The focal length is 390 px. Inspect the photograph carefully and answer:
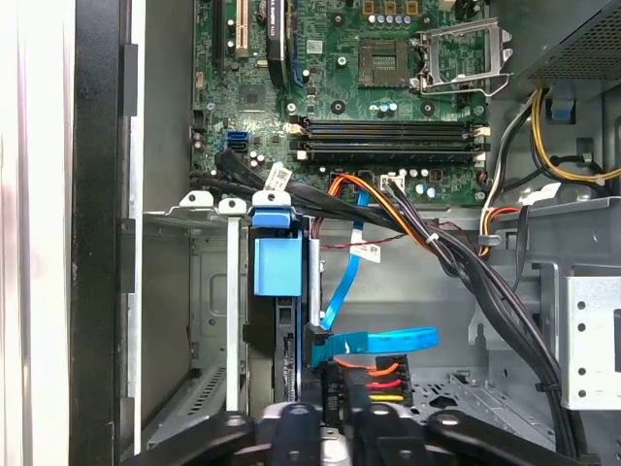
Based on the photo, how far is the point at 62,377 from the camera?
0.335 meters

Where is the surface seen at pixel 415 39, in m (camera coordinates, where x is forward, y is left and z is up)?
(0.324, -0.091, 0.167)

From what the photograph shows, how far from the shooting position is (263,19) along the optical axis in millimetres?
318

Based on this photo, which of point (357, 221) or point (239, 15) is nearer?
point (357, 221)

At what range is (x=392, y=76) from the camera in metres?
0.322

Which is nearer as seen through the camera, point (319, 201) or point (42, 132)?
point (319, 201)

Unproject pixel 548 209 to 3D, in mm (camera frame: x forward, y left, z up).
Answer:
(234, -148, 17)

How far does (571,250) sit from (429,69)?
0.597ft

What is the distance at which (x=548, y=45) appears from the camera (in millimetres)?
255

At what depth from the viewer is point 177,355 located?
281 mm

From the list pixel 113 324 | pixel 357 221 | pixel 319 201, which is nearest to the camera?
pixel 113 324

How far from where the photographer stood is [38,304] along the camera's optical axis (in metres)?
0.335

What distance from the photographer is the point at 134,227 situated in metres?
0.167

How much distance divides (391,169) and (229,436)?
0.851 feet

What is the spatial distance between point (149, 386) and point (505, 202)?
305 mm

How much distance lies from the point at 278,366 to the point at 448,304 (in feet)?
0.684

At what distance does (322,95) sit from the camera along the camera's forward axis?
0.323 metres

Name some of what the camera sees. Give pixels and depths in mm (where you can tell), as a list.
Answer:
- blue data cable [383,342]
- motherboard [388,97]: 324 mm
- power plug [374,373]
